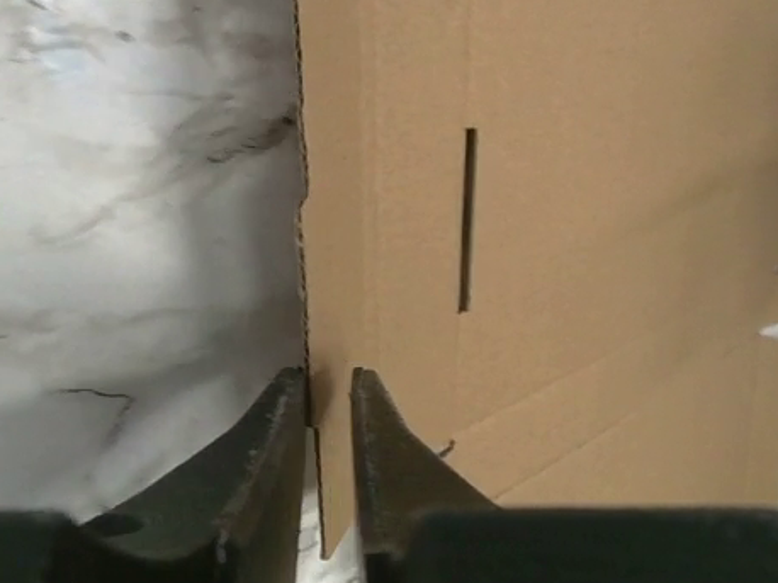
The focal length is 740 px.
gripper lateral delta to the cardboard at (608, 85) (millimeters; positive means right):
+79
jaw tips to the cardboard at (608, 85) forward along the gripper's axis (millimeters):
99
